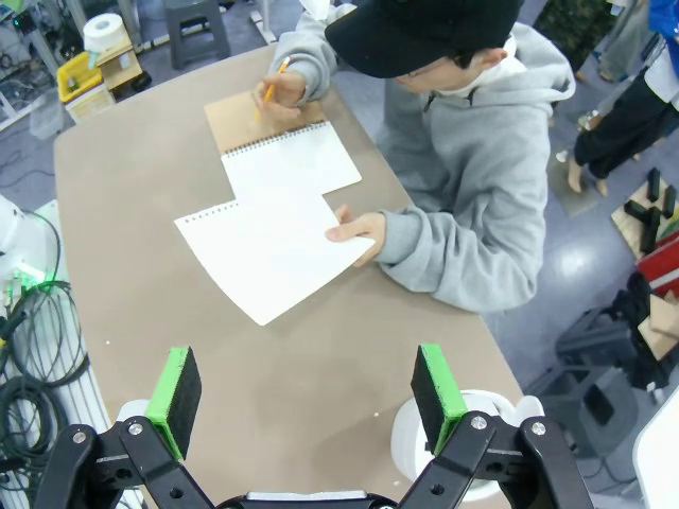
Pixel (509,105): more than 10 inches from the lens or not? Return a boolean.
true

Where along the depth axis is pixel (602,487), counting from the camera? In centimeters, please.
Close to 128.4 centimeters.

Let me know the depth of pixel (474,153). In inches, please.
Close to 23.1 inches.

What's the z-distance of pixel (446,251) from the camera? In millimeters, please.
I'd estimate 530 millimeters.

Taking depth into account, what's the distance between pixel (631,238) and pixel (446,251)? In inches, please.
I get 76.7 inches.

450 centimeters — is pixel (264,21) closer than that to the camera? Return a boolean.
true

